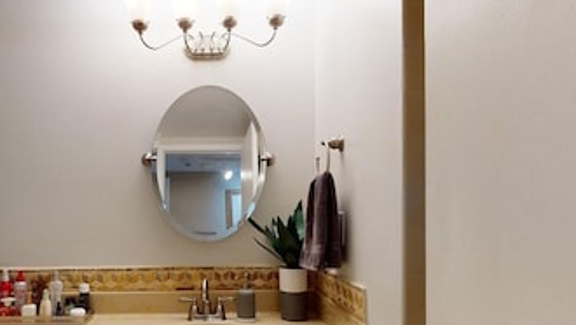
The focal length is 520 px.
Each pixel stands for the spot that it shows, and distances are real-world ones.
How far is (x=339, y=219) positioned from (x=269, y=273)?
0.50 m

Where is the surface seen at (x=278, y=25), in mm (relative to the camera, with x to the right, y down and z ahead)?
(-50, -523, 2079)

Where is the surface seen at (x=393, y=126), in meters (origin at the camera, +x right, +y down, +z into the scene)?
(0.26, -0.09, 1.40)

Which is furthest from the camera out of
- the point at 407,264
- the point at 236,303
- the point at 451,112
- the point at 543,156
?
the point at 236,303

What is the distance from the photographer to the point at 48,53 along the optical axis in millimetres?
2096

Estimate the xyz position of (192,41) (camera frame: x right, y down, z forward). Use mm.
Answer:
(-402, -499, 2164)

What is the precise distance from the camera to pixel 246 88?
2.22 meters

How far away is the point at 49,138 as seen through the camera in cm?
207

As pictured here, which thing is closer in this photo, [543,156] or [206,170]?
[543,156]

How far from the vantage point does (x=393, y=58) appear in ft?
4.58

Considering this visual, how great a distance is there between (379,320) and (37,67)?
1.66 meters

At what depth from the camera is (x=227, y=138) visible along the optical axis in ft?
7.18

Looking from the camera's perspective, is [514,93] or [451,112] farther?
[451,112]

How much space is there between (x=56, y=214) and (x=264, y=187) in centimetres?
88

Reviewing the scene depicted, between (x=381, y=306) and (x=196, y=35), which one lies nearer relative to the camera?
(x=381, y=306)

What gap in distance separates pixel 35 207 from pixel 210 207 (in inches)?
28.9

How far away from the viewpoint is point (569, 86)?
50 centimetres

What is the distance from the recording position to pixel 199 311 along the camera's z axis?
79.4 inches

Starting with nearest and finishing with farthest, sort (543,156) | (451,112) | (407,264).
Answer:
(543,156), (451,112), (407,264)

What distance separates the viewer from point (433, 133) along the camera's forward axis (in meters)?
0.78

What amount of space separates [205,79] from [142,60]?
28cm

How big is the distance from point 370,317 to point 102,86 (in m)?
1.40

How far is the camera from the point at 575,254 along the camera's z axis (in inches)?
19.1
